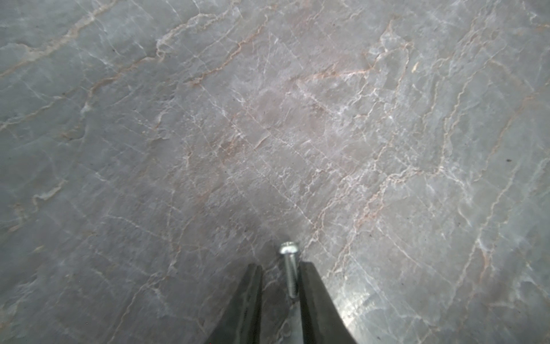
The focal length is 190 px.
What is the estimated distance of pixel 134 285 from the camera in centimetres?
9.1

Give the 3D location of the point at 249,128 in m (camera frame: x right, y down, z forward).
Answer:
(-0.016, -0.020, 0.109)

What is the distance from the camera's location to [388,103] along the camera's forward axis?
12.0 cm

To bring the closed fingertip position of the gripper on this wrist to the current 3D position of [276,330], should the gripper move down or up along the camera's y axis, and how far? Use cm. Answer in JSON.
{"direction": "down", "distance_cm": 2.5}

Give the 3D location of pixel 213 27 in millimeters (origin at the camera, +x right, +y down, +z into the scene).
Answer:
(-39, -80, 117)

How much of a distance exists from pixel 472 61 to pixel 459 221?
104 millimetres

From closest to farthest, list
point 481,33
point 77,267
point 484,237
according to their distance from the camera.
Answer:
1. point 77,267
2. point 484,237
3. point 481,33

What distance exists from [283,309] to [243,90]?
112 mm

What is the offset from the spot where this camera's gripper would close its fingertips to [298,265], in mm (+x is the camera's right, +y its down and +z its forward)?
(11, -3, 4)

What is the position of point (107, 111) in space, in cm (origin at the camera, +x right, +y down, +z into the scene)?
(-9.1, -2.8, 10.3)

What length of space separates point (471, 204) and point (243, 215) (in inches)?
5.31

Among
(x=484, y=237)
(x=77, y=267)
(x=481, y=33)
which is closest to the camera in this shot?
(x=77, y=267)

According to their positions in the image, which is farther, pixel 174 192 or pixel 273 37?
pixel 273 37

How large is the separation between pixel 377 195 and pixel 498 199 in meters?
0.079

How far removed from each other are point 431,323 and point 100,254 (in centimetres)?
17.2

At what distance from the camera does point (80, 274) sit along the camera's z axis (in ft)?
0.295

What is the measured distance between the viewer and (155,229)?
9.6 centimetres

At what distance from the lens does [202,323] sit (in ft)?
0.300

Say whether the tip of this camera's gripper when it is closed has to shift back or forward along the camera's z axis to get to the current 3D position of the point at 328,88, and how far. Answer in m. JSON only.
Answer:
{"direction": "forward", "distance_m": 0.022}

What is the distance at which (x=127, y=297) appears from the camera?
0.090 meters

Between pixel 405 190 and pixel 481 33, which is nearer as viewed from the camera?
pixel 405 190

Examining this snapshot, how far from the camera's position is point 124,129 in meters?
0.102

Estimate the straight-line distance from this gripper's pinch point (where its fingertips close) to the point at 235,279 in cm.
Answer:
2.1

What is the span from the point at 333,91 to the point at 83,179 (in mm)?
142

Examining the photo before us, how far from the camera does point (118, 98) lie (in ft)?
0.343

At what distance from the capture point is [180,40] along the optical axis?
0.113 m

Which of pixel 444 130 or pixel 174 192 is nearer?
pixel 174 192
